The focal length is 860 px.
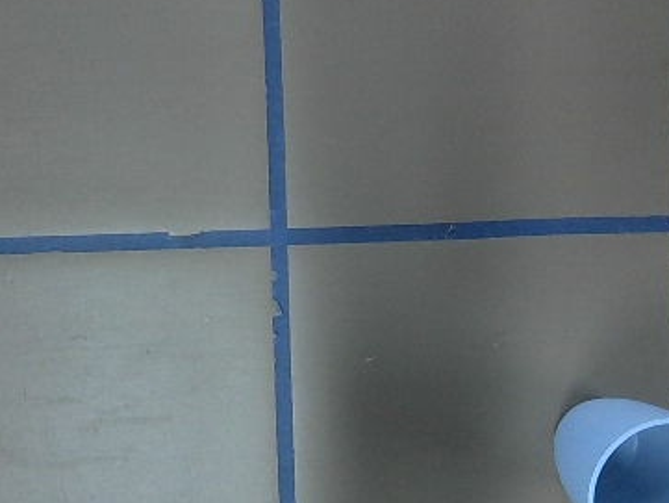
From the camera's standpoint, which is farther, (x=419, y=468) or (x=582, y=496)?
(x=419, y=468)

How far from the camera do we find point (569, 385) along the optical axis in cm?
51.4

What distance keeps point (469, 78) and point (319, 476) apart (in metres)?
0.251

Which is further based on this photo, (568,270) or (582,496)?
(568,270)

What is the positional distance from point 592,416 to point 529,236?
11.0 centimetres

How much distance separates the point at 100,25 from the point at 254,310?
186mm

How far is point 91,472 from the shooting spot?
0.509m

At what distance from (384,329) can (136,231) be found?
15.7 cm

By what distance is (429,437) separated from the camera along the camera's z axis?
513 mm

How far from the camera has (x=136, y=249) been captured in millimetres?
503

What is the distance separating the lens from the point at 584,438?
1.498 ft

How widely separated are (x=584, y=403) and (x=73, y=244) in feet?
1.040

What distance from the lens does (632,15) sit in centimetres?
50.4

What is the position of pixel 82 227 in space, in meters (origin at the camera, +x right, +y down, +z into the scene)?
(-0.147, -0.014, 0.502)

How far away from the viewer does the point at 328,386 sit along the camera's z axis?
510 mm

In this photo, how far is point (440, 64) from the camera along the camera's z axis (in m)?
0.502

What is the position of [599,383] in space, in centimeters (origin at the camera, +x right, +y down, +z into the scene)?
(16.0, 7.9, 51.5)

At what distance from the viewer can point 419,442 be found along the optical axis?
0.513 m

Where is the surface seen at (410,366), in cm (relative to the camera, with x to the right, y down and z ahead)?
(4.5, 6.9, 51.1)

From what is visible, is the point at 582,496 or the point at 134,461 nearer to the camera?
the point at 582,496

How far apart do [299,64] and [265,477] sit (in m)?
0.245
